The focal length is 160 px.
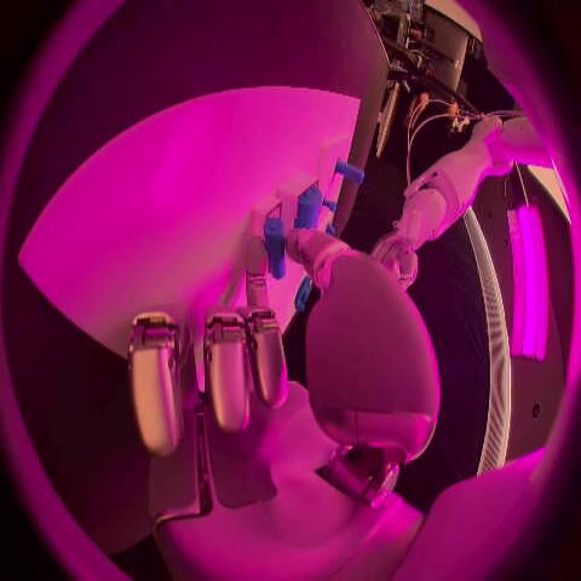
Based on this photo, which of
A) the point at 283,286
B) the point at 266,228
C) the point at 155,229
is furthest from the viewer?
the point at 283,286

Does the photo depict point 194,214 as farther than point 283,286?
No

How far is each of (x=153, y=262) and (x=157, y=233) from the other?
12 mm

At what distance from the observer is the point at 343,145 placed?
0.214 m

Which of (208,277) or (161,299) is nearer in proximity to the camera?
(161,299)

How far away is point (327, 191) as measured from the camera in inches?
8.89

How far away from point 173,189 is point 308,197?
0.333 ft

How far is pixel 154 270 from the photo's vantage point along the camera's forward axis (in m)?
0.066

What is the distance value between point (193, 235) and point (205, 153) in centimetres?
3.5

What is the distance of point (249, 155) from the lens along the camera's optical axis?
0.087 m

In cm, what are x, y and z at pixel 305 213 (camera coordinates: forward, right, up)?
(13.3, 1.6, 5.2)

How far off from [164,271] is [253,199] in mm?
71

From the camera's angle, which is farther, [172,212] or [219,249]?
[219,249]

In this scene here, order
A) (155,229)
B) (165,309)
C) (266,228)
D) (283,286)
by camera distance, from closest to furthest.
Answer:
(155,229) < (165,309) < (266,228) < (283,286)

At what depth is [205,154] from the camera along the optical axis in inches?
2.48

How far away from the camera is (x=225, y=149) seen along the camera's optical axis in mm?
71

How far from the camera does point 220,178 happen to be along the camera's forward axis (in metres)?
0.078

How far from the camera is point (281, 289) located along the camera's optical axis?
24.3 centimetres

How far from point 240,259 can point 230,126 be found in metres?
0.078

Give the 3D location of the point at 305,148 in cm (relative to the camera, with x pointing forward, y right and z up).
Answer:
(13.2, 1.8, 10.7)

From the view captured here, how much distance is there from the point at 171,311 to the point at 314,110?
0.571 feet

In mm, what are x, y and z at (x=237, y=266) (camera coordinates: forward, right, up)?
(128, -39, 15)

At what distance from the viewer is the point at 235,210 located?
99mm
